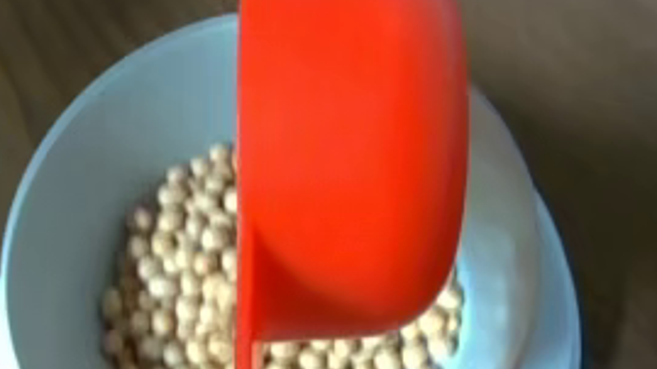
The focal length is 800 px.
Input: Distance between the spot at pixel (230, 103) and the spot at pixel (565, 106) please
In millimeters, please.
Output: 119 mm.
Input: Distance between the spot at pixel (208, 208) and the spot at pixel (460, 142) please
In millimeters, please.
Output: 123 mm.
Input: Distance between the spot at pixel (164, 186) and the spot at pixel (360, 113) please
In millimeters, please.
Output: 134 mm.
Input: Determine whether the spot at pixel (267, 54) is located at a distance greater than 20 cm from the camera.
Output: No.
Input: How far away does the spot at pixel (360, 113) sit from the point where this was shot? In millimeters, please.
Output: 95 mm.
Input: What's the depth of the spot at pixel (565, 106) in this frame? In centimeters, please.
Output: 27.4 cm.
